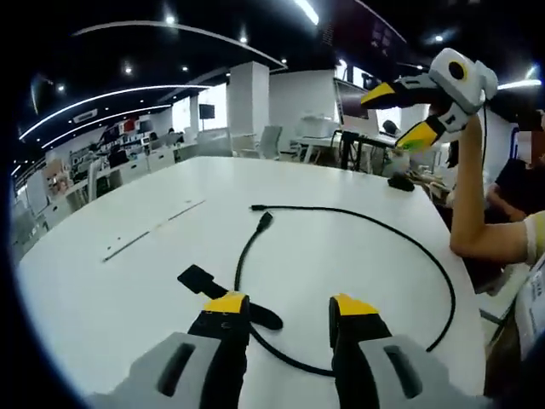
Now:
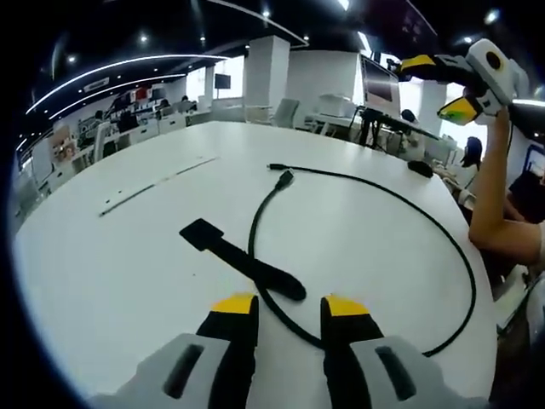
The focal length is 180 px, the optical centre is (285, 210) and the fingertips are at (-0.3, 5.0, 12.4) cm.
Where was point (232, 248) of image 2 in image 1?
[221, 290]
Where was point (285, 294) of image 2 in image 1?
[266, 325]
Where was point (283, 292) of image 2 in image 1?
[264, 324]
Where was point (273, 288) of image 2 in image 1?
[256, 321]
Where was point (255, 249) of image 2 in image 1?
[241, 289]
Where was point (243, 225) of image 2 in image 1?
[230, 269]
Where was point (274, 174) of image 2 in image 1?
[256, 215]
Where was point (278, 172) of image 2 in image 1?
[259, 213]
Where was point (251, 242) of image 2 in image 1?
[237, 283]
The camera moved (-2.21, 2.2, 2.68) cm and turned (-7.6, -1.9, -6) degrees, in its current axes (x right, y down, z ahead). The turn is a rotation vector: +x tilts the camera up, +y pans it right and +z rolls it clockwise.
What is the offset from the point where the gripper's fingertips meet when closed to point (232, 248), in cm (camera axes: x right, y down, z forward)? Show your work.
Match in image 1: (221, 290)
Lens distortion: too large to triangulate
Depth by eye ≈ 16.6 cm
Right of the camera ≈ -5.2 cm
Down from the camera ≈ 3.7 cm
Offset = (right, down, depth) - fingertips = (-5.2, 3.7, 16.6) - (-0.3, 5.0, 12.4) = (-4.9, -1.3, 4.2) cm
Would the fingertips close on that exact spot? no
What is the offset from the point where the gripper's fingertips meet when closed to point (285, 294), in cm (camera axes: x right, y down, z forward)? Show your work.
Match in image 1: (266, 325)
Lens distortion: too large to triangulate
Depth by eye ≈ 13.2 cm
Right of the camera ≈ 0.0 cm
Down from the camera ≈ 6.7 cm
Offset = (right, down, depth) - fingertips = (0.0, 6.7, 13.2) - (-0.3, 5.0, 12.4) = (0.3, 1.7, 0.8) cm
Would the fingertips close on that exact spot? maybe
